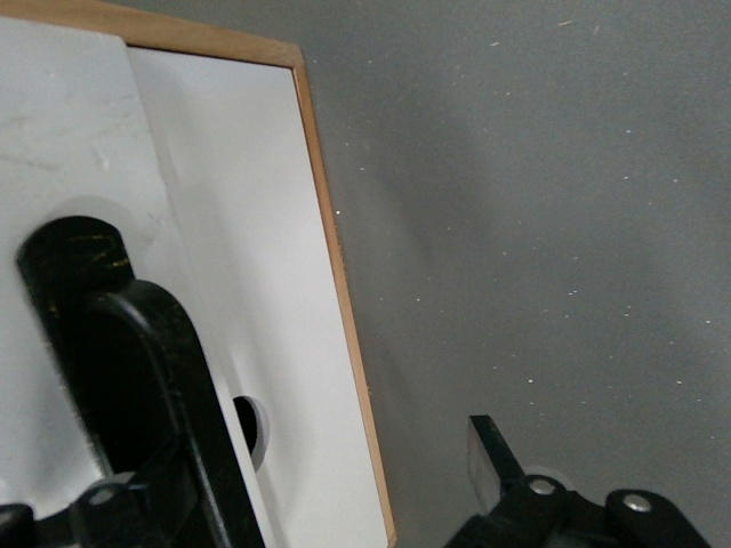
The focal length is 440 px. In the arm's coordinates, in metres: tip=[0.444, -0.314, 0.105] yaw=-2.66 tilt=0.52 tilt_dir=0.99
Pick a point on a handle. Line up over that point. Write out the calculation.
Handle: pixel (79, 285)
Spot straight below the gripper: (440, 322)
Offset right in the image ≈ -0.067 m
Offset up in the image ≈ 0.068 m
Image right, in the arm's axes = (cos(yaw), sin(yaw)) = (cos(-2.66), sin(-2.66)) = (-0.886, -0.463)
Image up, in the arm's axes = (-sin(yaw), cos(yaw)) = (0.463, -0.886)
Move = offset right × image right + offset up × image up = -0.067 × (-0.886, -0.463) + 0.068 × (0.463, -0.886) = (0.091, -0.029) m
Target = tip + move = (0.444, -0.314) + (0.091, -0.029) = (0.535, -0.343) m
Distance to move = √(0.091² + (-0.029)²) = 0.096 m
Already lined up (within 0.02 m)? 0.096 ≥ 0.02, so no
